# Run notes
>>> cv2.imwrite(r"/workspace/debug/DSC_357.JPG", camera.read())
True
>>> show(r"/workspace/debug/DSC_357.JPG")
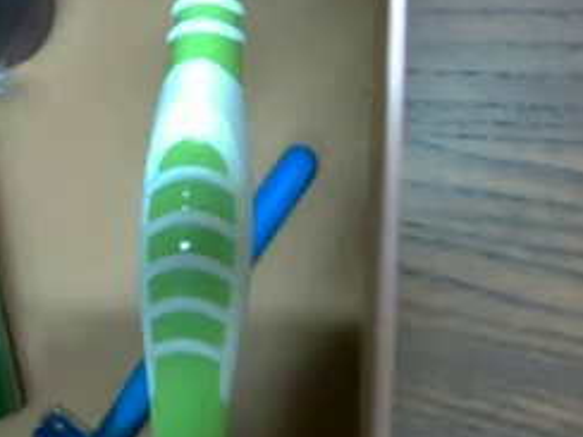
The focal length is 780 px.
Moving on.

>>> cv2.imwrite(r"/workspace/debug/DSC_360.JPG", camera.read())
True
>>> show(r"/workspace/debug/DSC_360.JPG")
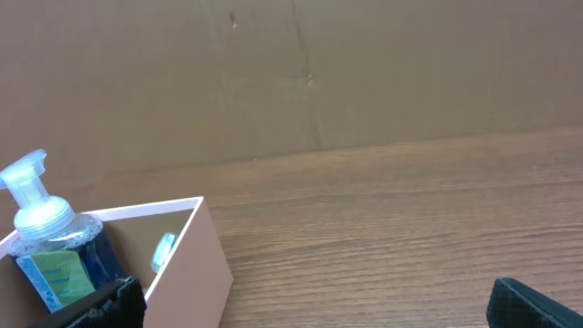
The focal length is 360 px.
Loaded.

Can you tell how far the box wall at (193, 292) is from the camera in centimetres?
28.9 centimetres

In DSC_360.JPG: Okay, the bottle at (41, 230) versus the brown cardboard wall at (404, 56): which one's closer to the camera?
The bottle

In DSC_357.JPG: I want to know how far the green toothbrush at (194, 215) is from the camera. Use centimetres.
8.7 centimetres

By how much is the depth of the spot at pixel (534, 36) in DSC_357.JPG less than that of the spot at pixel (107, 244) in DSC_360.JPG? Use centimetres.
12.6 centimetres

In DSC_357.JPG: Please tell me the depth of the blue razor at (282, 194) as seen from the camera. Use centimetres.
22.0 centimetres

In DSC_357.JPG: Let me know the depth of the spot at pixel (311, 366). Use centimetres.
22.2 centimetres

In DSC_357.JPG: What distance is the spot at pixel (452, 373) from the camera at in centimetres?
22.1 centimetres

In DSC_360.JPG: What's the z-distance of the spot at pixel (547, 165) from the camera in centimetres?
45.5 centimetres

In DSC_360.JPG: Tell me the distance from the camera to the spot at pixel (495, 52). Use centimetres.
52.4 centimetres

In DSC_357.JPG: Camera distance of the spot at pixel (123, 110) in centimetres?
23.0 centimetres

